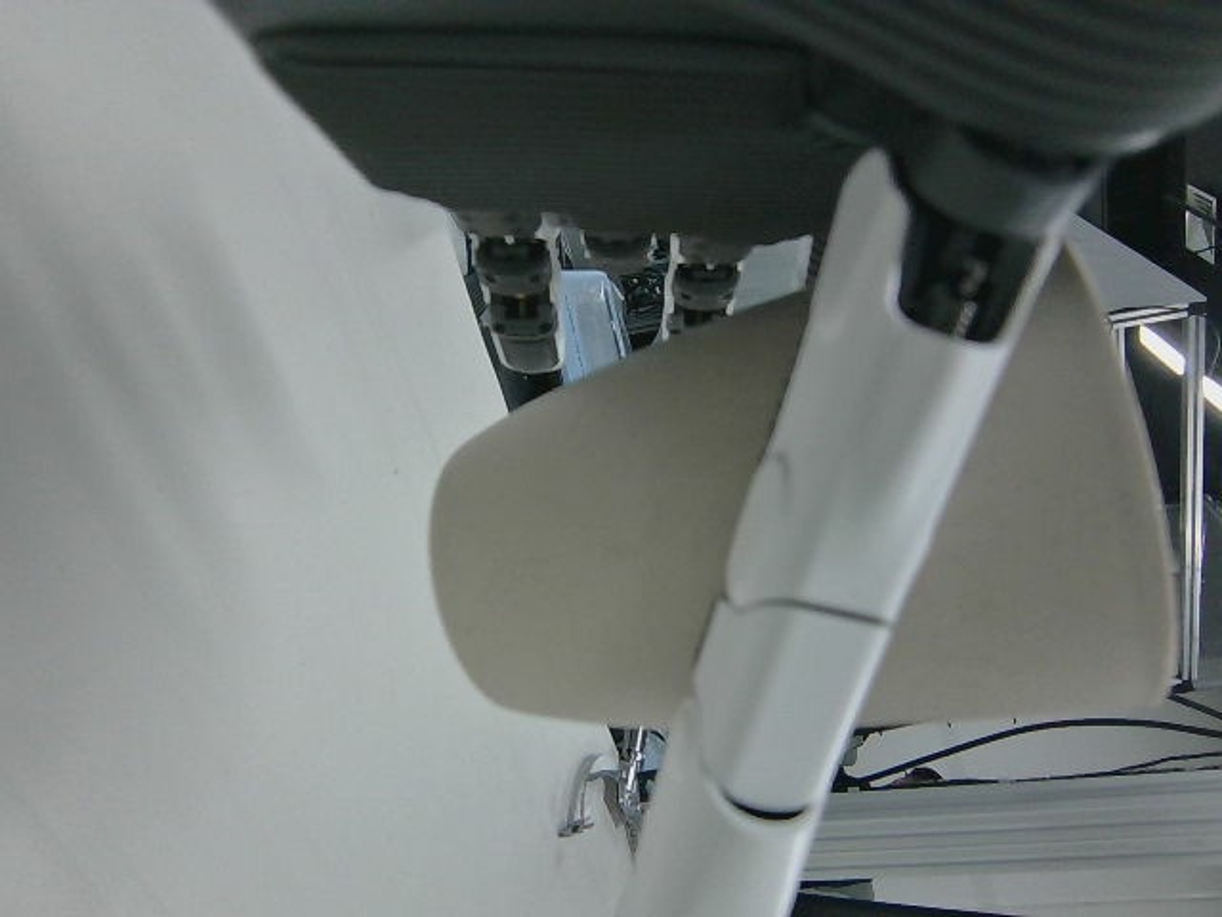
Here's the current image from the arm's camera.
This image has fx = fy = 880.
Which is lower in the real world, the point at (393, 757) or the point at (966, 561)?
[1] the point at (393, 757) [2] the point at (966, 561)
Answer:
[1] the point at (393, 757)
